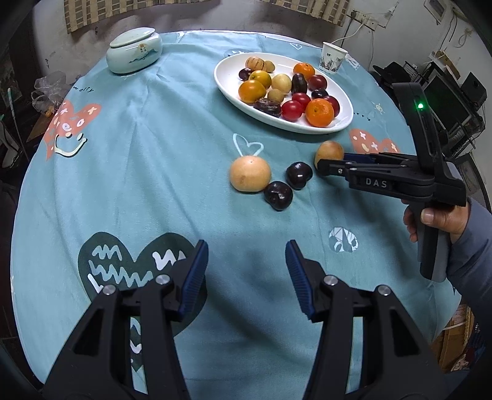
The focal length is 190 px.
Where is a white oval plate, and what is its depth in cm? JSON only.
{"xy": [344, 102], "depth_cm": 29.4}
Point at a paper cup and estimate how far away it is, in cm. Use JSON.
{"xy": [333, 58], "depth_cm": 35.7}
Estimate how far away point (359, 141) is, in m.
0.286
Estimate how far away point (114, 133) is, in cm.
21.5
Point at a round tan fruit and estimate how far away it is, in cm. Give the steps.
Pixel: (250, 174)
Endpoints: (228, 174), (271, 174)
Size in pixels = 271 - 228 = 43 px
True size ≈ 4.5 cm
Depth = focal length · true size / size in pixels = 190 · 4.5 / 43 = 19.9 cm
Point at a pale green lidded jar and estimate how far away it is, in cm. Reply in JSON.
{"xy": [134, 54], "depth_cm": 25.3}
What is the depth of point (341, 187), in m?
0.235
